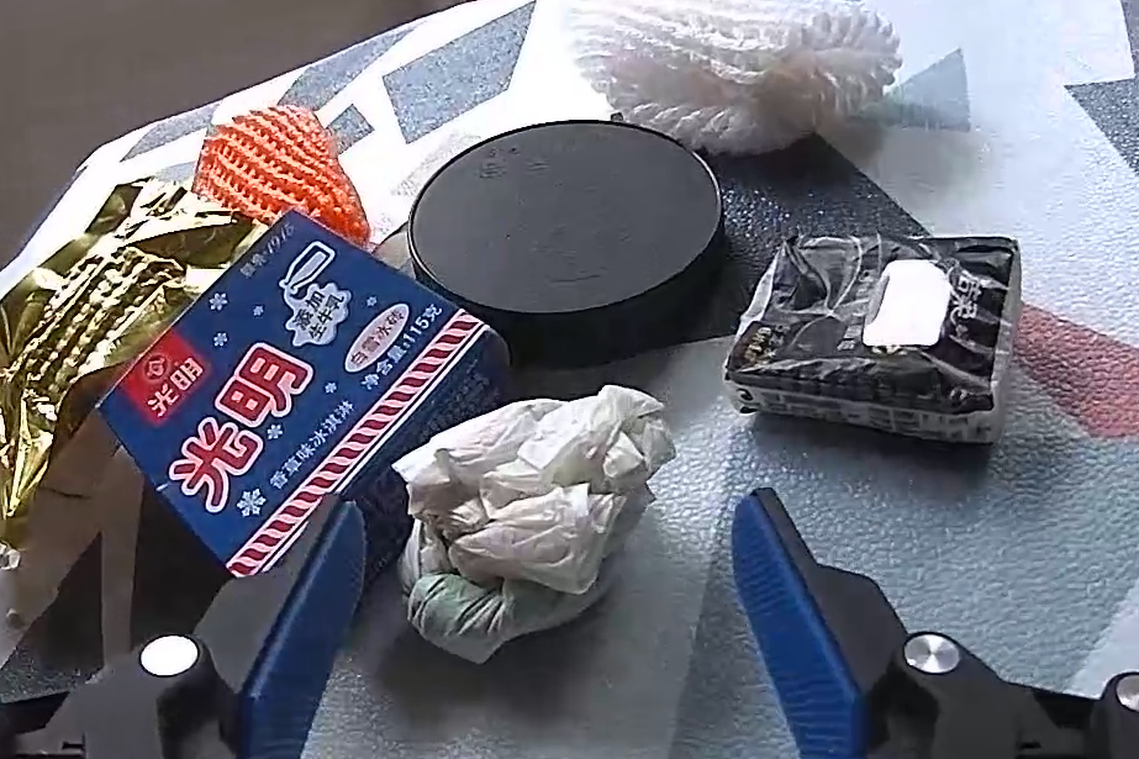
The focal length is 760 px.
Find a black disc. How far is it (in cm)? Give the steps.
Position in the image: (580, 238)
Edges: (411, 257), (724, 231)
Span in the image = sqrt((724 - 411)^2 + (257 - 231)^2) = 314 px
True span: about 8.7 cm
Distance from the camera = focal length * true span / span in the image = 760 * 8.7 / 314 = 21.1 cm
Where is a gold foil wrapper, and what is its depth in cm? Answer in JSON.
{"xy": [93, 305], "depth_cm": 21.5}
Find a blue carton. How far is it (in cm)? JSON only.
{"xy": [312, 367], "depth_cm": 17.9}
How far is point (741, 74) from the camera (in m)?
0.224
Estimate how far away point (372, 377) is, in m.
0.174
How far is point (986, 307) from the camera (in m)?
0.144
